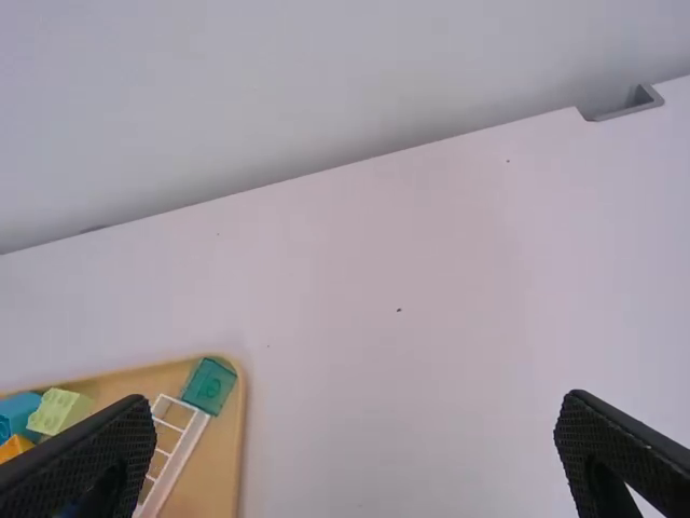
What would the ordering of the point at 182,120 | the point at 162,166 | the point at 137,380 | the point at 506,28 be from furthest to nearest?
the point at 162,166 → the point at 182,120 → the point at 506,28 → the point at 137,380

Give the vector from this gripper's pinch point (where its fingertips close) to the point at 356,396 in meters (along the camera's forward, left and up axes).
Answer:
(0.190, -0.001, -0.056)

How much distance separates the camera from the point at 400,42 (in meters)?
0.363

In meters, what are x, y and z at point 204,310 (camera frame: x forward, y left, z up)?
(0.366, 0.131, -0.041)

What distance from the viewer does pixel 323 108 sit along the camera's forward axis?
40.8 cm

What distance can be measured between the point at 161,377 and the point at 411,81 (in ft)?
1.106

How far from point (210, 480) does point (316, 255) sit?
0.188 metres

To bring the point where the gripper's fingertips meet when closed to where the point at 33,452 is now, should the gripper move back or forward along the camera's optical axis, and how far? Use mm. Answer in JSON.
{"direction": "back", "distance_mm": 28}

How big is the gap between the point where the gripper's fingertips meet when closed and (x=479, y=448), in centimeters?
18.4

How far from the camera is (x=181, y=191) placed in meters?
0.475

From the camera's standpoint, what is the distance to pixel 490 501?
229 mm

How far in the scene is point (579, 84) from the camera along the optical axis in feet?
1.326

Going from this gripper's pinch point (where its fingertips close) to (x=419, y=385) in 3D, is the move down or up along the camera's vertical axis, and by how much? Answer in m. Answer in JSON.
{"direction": "down", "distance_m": 0.046}

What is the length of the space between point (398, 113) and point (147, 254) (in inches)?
11.53

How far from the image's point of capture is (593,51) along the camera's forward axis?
1.247 ft

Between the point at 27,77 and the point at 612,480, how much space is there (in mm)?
484

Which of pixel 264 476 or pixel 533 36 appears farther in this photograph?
pixel 533 36

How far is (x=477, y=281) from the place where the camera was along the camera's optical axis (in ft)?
1.024

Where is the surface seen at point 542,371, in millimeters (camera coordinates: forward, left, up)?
(262, -118, -68)

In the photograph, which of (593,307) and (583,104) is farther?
(583,104)

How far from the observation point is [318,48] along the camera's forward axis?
0.362 m

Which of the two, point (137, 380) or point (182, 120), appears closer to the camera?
point (137, 380)

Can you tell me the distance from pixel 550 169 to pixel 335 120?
206 mm

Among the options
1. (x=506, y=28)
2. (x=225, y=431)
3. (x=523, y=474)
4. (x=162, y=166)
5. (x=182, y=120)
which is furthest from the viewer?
(x=162, y=166)

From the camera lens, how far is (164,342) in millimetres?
356

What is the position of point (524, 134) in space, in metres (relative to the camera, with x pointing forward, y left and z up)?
(0.392, -0.159, 0.121)

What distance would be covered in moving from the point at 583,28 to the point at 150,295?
458 mm
